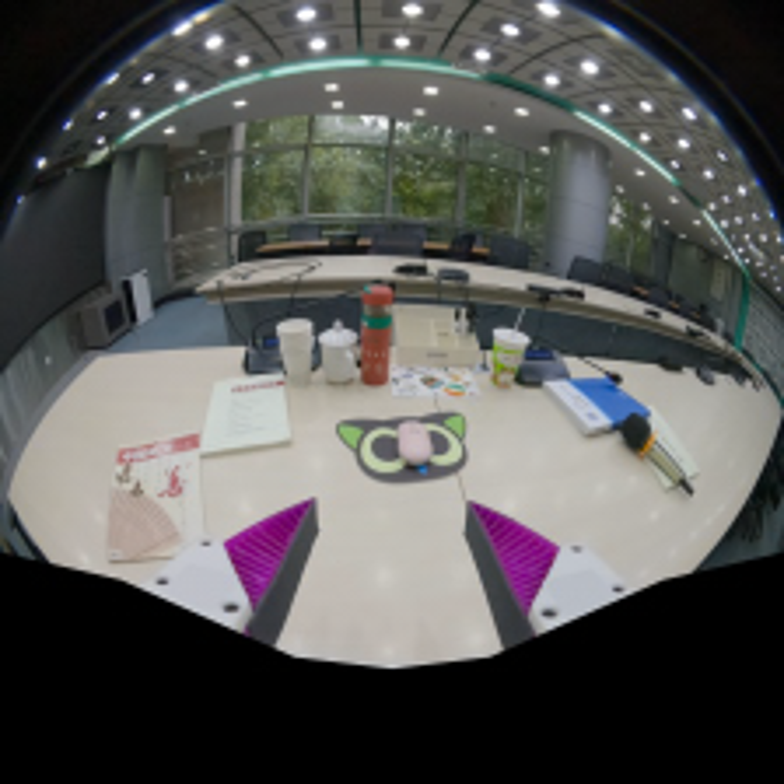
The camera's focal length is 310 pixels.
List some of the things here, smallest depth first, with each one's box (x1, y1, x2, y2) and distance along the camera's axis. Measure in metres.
1. pink computer mouse: [399, 420, 434, 466]; 0.511 m
2. cat-shaped mouse pad: [336, 413, 469, 483]; 0.545 m
3. white paper booklet: [200, 374, 290, 455]; 0.582 m
4. white lidded mug: [276, 318, 315, 385]; 0.620 m
5. red bottle: [360, 284, 392, 385]; 0.640 m
6. white lidded mug: [318, 322, 357, 385]; 0.641 m
7. white paper cup: [490, 329, 528, 388]; 0.653 m
8. sticker sheet: [392, 364, 480, 399]; 0.737 m
9. beige box: [392, 304, 483, 368]; 0.818 m

